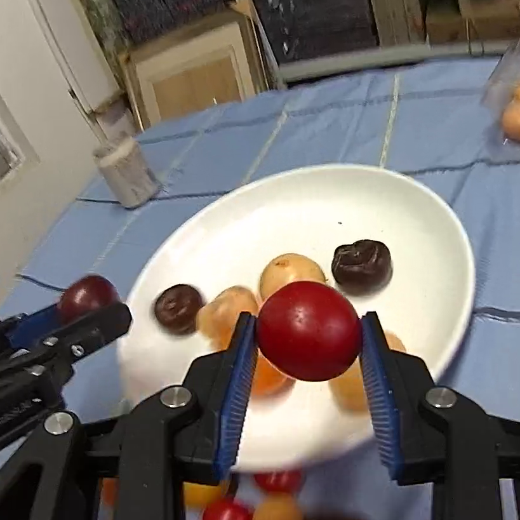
The way the white oval plate seen at (306, 212) must go, vertically in the frame, to land at the small red tomato seen at (306, 326) is down.
Carrying the white oval plate seen at (306, 212) to the bright red fruit seen at (91, 292) means a horizontal move to the left in the frame.
To reach the small red tomato seen at (306, 326), the bright red fruit seen at (91, 292) would have to move horizontally in the image, toward the right.
toward the small red tomato seen at (306, 326), the camera-relative depth direction for the white oval plate seen at (306, 212): closer
